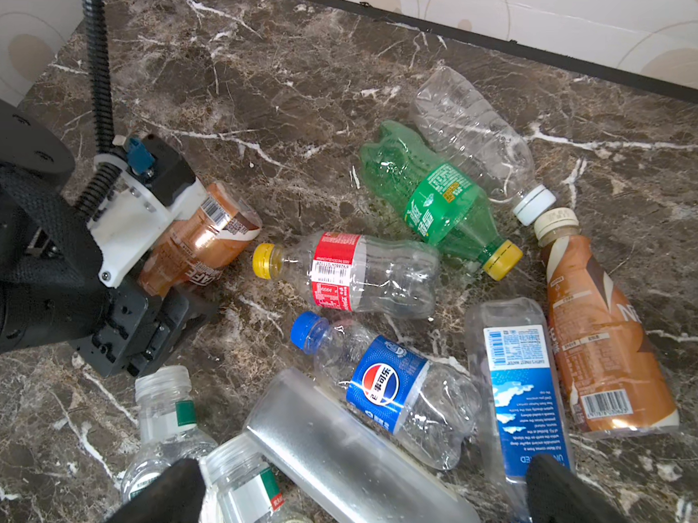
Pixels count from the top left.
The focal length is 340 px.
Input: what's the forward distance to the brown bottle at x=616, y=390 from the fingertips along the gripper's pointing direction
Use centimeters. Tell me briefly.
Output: Estimated 9.9 cm.
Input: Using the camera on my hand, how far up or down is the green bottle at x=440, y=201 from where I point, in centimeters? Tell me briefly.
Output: Roughly 2.2 cm up.
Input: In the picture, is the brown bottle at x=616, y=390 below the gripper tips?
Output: No.
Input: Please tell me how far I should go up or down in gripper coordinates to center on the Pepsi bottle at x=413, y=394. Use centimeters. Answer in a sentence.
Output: The up/down offset of the Pepsi bottle at x=413, y=394 from the tool axis, in gripper coordinates, is 8.2 cm down.
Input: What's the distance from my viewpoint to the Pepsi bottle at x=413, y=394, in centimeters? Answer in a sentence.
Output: Its depth is about 23.2 cm.
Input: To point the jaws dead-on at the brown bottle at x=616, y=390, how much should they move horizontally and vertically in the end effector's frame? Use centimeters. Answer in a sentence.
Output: It's 16.4 cm right and 6.7 cm down in the gripper's frame.
